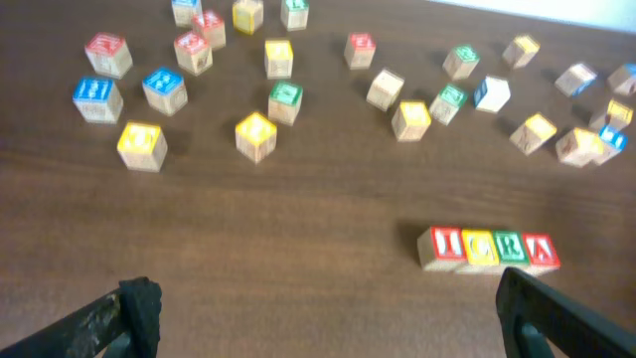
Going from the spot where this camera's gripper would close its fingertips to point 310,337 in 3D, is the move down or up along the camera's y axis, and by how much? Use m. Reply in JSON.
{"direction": "down", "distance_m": 0.091}

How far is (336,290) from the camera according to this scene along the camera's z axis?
0.277 meters

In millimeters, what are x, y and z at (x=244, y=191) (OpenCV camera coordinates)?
(-71, 11, 312)

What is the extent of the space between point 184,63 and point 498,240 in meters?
0.393

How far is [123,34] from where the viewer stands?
0.408 meters

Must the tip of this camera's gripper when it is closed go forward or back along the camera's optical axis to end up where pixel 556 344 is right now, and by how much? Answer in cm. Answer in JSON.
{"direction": "back", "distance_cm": 2.9}

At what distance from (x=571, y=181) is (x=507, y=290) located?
0.409 m

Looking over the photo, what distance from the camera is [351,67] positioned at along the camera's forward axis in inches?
17.44

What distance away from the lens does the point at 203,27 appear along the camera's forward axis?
0.396 meters

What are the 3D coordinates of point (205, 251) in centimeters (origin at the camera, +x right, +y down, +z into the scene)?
(-9.6, 6.1, 27.5)

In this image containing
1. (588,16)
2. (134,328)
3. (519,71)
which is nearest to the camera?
(134,328)

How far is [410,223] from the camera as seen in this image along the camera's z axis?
32.5 centimetres

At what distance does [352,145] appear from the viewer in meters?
0.368

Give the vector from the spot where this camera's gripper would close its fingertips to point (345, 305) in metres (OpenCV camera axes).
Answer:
(0.024, 0.073, 0.177)

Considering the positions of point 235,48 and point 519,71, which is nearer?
point 235,48

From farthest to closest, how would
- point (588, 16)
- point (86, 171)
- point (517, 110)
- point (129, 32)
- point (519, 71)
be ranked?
point (588, 16)
point (519, 71)
point (517, 110)
point (129, 32)
point (86, 171)

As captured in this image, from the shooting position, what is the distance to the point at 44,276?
0.801ft

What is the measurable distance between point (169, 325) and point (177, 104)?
22.6cm

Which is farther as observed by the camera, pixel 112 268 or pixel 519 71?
pixel 519 71

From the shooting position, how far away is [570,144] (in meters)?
0.401

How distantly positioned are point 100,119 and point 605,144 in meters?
0.586

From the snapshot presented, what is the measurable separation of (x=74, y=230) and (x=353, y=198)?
248mm

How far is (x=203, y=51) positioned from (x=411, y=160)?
27.8 centimetres

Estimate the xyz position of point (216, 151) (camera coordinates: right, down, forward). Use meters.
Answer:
(-0.105, -0.029, 0.332)

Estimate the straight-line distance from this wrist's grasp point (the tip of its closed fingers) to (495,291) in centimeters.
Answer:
5.0

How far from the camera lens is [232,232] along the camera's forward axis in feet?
0.947

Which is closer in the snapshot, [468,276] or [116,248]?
[116,248]
